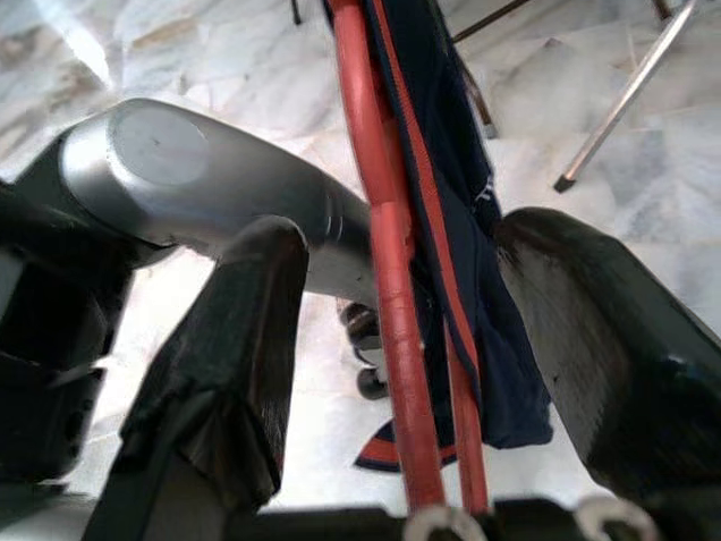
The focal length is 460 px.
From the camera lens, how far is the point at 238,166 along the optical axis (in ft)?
0.869

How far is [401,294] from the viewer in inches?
5.89

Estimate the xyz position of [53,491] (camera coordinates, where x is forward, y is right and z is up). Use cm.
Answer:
(18.2, -12.2, -8.8)

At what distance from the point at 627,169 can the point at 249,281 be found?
3.082 ft

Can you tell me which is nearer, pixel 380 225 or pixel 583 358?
pixel 583 358

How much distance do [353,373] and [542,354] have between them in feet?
2.501

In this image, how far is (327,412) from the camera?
813mm

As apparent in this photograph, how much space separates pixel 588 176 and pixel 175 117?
0.799 meters

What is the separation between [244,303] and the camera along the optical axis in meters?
0.066

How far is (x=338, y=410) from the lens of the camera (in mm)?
807

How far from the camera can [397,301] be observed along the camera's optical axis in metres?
0.149

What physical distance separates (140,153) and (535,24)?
1071 mm

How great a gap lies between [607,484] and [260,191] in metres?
0.240

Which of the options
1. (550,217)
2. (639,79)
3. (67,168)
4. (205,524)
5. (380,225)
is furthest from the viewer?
(639,79)

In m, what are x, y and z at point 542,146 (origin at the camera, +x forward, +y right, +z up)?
(0.887, 0.358, 0.242)

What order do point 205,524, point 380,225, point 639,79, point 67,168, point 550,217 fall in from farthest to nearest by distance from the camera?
point 639,79, point 67,168, point 380,225, point 550,217, point 205,524

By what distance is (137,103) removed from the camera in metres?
0.247

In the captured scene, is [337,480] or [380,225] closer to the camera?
[380,225]

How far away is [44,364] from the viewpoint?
184 millimetres

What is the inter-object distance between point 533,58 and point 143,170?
0.988 m

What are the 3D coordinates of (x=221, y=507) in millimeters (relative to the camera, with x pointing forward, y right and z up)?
(67, -20, -35)

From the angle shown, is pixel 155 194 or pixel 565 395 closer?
pixel 565 395

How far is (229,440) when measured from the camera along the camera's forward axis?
0.214ft
